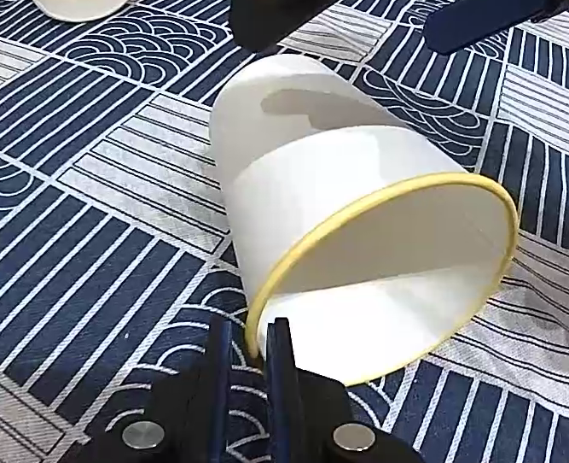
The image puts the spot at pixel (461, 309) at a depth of 15 cm.
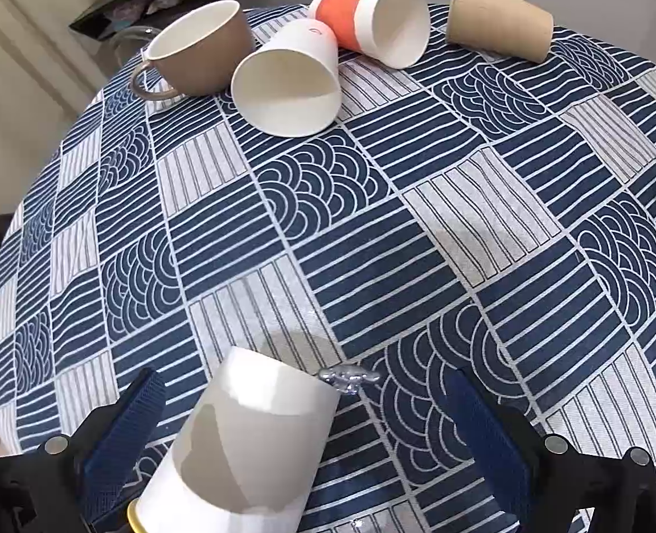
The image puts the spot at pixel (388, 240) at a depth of 19 cm.
